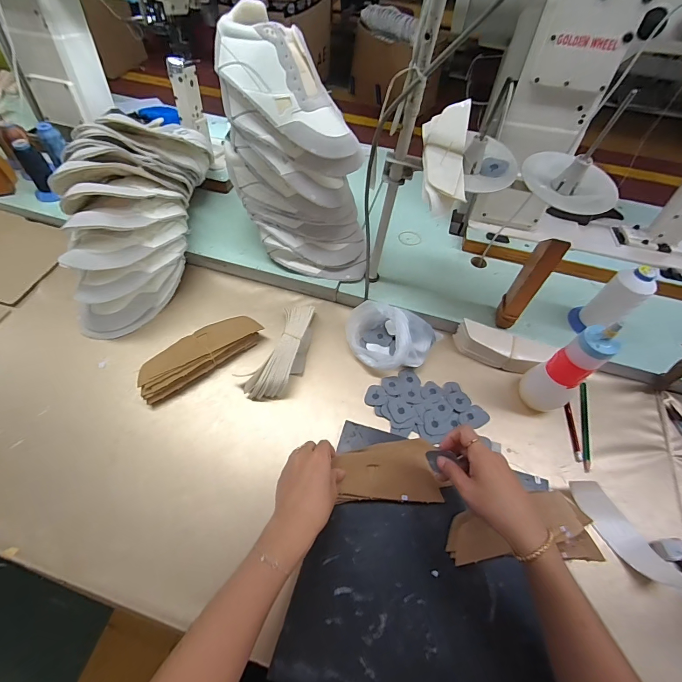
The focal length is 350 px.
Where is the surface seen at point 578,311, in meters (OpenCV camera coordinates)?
(0.438, -0.054, 0.643)

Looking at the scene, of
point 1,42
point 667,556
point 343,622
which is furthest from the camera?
point 1,42

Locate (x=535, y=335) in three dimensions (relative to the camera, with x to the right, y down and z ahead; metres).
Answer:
(0.353, -0.010, 0.633)

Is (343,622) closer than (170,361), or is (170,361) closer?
(343,622)

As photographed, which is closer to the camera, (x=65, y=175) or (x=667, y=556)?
(x=667, y=556)

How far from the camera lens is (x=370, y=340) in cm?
63.2

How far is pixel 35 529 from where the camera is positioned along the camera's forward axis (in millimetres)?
455

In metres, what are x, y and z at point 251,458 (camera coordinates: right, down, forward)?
(-0.134, 0.175, 0.522)

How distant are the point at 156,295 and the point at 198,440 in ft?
0.91

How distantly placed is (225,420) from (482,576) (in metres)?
0.41

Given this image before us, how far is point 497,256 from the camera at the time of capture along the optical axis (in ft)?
2.35

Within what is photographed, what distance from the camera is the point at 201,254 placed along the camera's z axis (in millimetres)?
698

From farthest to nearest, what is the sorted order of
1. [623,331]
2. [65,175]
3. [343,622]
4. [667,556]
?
[623,331], [65,175], [667,556], [343,622]

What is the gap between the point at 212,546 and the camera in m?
0.46

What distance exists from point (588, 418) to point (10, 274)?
3.536 feet

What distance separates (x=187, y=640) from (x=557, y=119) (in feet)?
2.86

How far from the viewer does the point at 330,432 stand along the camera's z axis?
0.55m

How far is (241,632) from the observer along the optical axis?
31.3 centimetres

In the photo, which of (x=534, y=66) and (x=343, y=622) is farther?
(x=534, y=66)

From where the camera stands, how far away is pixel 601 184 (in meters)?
0.47

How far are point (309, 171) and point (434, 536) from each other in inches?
22.12

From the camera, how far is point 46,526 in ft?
1.50

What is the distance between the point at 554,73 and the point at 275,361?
645 millimetres
